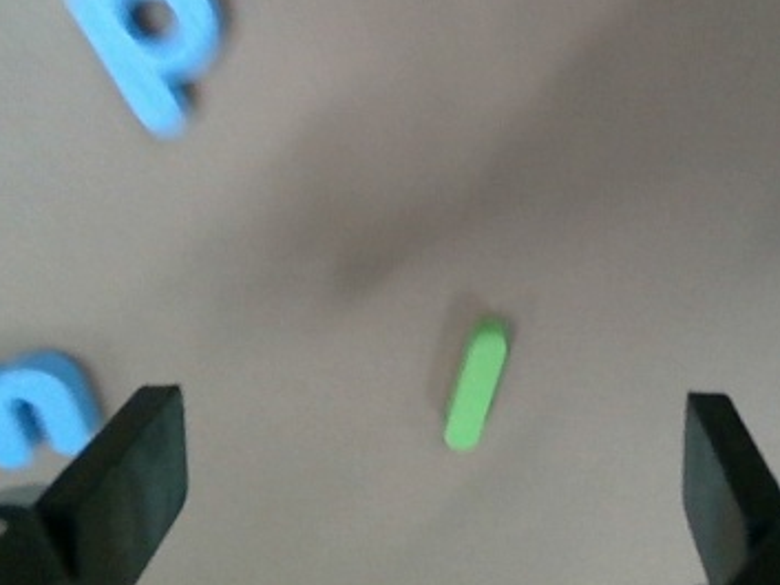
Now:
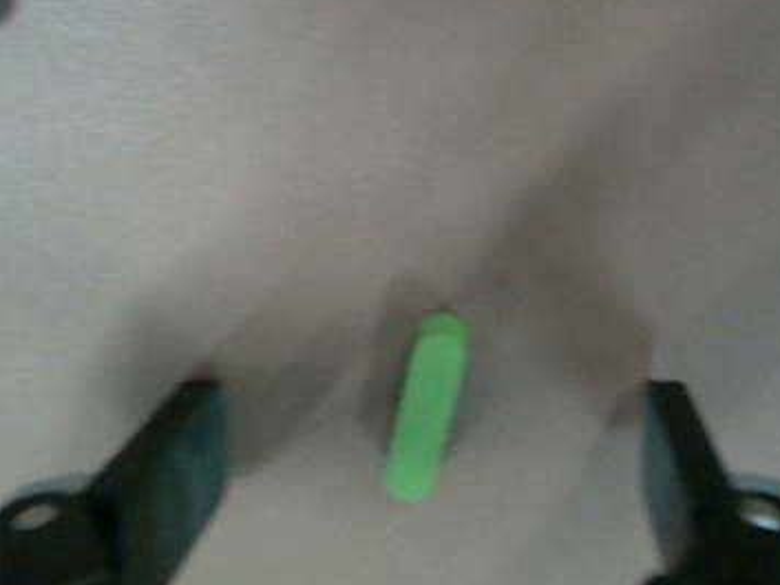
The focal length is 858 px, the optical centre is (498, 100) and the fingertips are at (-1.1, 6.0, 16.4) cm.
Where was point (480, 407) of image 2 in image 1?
[512, 383]
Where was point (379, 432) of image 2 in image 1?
[439, 401]
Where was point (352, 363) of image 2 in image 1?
[420, 352]
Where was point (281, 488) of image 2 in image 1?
[364, 440]
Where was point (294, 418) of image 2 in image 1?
[377, 391]
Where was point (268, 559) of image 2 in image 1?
[350, 490]
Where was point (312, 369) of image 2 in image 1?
[392, 357]
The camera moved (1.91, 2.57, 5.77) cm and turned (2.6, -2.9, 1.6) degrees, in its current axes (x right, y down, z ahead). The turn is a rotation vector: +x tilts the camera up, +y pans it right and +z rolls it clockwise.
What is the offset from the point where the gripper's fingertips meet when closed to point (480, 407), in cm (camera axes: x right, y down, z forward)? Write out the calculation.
In image 1: (512, 383)
Lens distortion: small
Without the rotation = (512, 383) rotated by (-2.6, 2.9, -1.6) degrees = (565, 426)
Disparity in x = 565 - 480 = 85 px
Pixels from centre = 565 - 498 = 67 px
Depth = (focal length * move right - pixels from centre * move ahead) / disparity = (858 * 1.91 - 67 * 5.77) / 85 = (1638.78 - 386.59) / 85 = 1252.19 / 85 = 14.7 cm
Right of the camera = (x - centre x) * depth / focal length = (480 - 498) * 14.7 / 858 = -0.3 cm
Down from the camera = (y - centre y) * depth / focal length = (407 - 100) * 14.7 / 858 = 5.3 cm
From the fingertips = (right, down, depth) - fingertips = (-0.3, 5.3, 14.7) - (-1.1, 6.0, 16.4) = (0.8, -0.7, -1.7) cm
If I closed now, would that point be between the fingertips? yes
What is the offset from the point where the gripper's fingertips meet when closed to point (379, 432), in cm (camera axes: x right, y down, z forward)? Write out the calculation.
In image 1: (439, 401)
Lens distortion: small
Without the rotation = (439, 401) rotated by (-2.6, 2.9, -1.6) degrees = (491, 446)
Disparity in x = 491 - 379 = 112 px
Pixels from centre = 491 - 498 = -7 px
Depth = (focal length * move right - pixels from centre * move ahead) / disparity = (858 * 1.91 - (-7) * 5.77) / 112 = (1638.78 - (-40.39)) / 112 = 1679.17 / 112 = 15.0 cm
Right of the camera = (x - centre x) * depth / focal length = (379 - 498) * 15.0 / 858 = -2.1 cm
Down from the camera = (y - centre y) * depth / focal length = (432 - 100) * 15.0 / 858 = 5.8 cm
From the fingertips = (right, down, depth) - fingertips = (-2.1, 5.8, 15.0) - (-1.1, 6.0, 16.4) = (-1.0, -0.2, -1.4) cm
If I closed now, would that point be between the fingertips? yes
